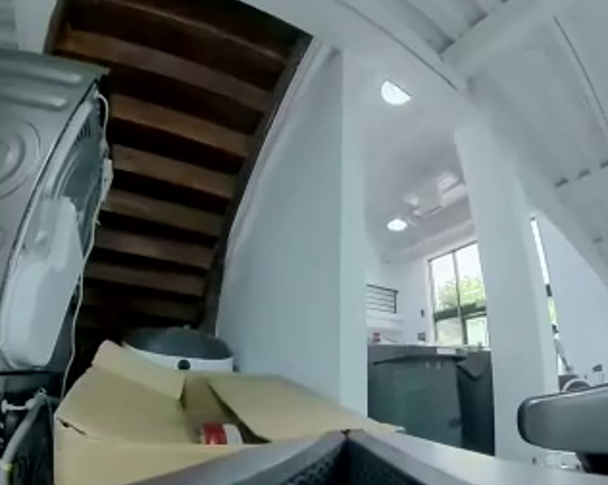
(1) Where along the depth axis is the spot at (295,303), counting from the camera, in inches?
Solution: It's about 40.6 in away.
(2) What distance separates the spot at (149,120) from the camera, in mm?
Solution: Close to 1414 mm.
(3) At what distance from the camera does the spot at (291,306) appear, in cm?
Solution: Roughly 105.1 cm.
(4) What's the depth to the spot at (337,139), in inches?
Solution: That's 42.3 in.
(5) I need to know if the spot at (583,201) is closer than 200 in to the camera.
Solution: Yes
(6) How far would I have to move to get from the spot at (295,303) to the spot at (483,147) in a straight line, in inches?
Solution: Roughly 51.1 in in a straight line.
